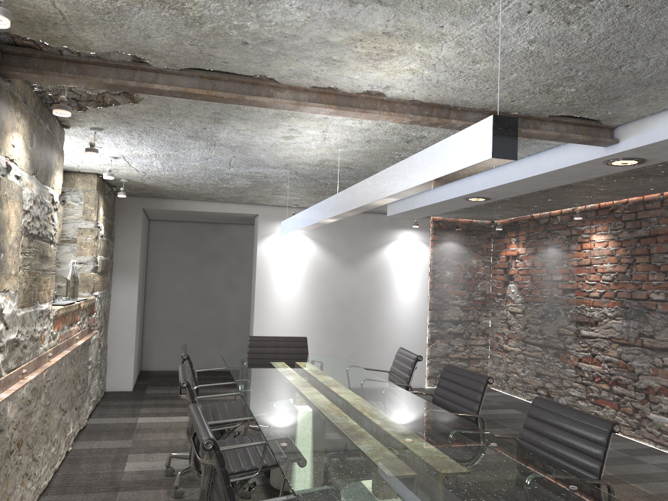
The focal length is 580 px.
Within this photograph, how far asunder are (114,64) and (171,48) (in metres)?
0.33

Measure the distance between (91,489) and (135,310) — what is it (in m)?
3.12

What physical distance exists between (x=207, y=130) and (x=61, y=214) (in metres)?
0.99

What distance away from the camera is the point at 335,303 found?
697 cm

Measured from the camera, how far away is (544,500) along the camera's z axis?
63.8 inches

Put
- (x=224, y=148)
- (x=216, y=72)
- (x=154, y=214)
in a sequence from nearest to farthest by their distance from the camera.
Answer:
1. (x=216, y=72)
2. (x=224, y=148)
3. (x=154, y=214)

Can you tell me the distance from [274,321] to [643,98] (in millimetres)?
4935

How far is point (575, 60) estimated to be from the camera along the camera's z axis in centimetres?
215

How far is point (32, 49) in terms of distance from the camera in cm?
228

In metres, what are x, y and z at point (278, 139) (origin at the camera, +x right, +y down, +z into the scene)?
(-0.34, -0.68, 3.56)

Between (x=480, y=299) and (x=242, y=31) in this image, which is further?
(x=480, y=299)

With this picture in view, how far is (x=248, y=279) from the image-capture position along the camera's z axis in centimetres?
807

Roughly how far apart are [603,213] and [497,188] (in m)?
0.85

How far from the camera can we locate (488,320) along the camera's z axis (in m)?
5.84

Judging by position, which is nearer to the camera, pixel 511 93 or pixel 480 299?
pixel 511 93

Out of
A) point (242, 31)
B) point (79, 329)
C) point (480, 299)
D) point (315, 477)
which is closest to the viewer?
point (315, 477)

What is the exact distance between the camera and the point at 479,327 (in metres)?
6.01

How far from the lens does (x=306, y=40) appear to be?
206 cm

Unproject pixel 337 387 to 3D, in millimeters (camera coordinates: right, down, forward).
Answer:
(20, 757, 3190)

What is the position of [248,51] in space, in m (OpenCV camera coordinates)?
(-0.32, -0.75, 2.18)

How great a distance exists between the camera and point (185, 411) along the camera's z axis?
5.47 m

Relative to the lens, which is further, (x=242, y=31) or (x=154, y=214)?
(x=154, y=214)

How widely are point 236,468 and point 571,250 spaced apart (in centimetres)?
328
